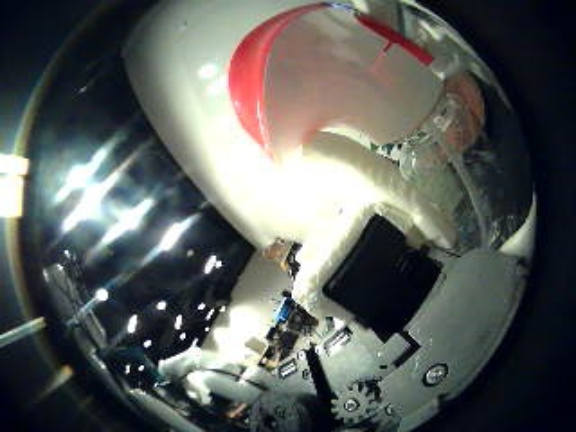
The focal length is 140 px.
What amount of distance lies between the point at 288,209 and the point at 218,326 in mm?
6232

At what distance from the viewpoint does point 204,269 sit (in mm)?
3746

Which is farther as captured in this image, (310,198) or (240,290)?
(240,290)

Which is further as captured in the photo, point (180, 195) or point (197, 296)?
point (197, 296)

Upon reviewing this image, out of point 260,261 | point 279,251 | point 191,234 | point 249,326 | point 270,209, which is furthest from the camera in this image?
point 260,261

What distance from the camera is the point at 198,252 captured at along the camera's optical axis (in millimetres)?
3571

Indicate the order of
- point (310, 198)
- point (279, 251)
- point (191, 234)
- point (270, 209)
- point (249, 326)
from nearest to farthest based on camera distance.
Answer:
point (310, 198) → point (270, 209) → point (279, 251) → point (191, 234) → point (249, 326)

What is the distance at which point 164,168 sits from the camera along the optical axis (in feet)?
7.278

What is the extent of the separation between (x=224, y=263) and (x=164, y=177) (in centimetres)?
355.8

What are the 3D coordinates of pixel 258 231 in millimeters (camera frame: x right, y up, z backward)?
(-636, -420, -3125)

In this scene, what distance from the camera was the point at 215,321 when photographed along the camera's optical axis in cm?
446.1

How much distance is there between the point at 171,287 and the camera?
2.783 m

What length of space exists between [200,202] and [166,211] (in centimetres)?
96.7

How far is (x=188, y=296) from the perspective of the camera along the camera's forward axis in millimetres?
3330

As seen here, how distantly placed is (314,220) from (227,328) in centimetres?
605.1

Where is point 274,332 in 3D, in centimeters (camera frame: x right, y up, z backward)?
(-41.3, -436.8, -399.9)

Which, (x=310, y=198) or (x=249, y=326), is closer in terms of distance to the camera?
(x=310, y=198)

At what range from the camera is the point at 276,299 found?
4944 mm

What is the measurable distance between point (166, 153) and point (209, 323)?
20.858ft

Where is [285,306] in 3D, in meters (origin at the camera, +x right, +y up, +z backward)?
(-0.015, -3.103, -3.986)

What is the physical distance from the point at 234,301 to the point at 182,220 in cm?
422.1

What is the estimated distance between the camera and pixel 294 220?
1750 millimetres

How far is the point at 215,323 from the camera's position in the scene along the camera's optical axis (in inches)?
173.48
